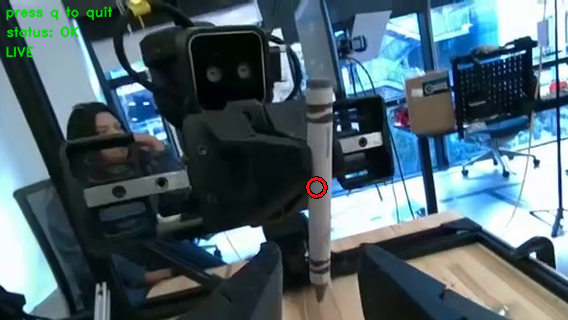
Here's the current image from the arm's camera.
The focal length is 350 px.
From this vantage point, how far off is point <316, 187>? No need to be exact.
13 centimeters.

